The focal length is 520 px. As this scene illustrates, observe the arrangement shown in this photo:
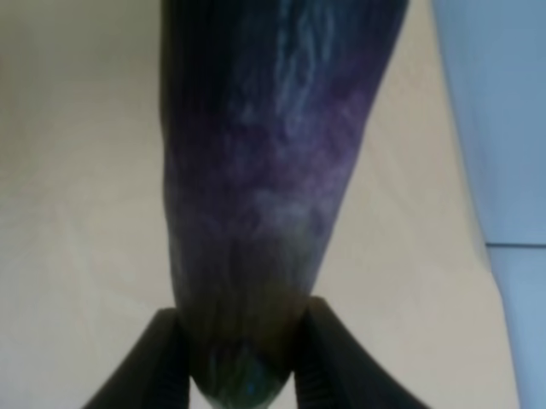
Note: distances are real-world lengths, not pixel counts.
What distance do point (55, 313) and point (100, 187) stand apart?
0.240ft

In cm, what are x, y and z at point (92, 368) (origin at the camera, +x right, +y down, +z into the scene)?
(-10.3, 8.5, 29.5)

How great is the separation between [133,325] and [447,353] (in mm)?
270

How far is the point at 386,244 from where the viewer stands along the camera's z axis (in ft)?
1.358

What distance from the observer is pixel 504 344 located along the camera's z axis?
0.488m

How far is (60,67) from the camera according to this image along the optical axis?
0.295m

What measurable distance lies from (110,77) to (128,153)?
4.5 centimetres

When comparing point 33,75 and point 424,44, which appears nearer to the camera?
point 33,75

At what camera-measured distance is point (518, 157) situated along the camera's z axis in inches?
17.19

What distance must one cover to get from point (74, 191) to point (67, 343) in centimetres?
8.4

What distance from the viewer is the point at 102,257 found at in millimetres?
301

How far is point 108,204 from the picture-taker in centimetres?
30.4

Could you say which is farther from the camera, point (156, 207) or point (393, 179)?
point (393, 179)

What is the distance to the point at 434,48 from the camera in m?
0.454

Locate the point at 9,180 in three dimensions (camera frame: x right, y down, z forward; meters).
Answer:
(-0.141, -0.019, 0.279)

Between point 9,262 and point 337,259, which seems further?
point 337,259

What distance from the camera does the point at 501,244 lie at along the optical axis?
1.551 feet

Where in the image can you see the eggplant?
(264, 170)
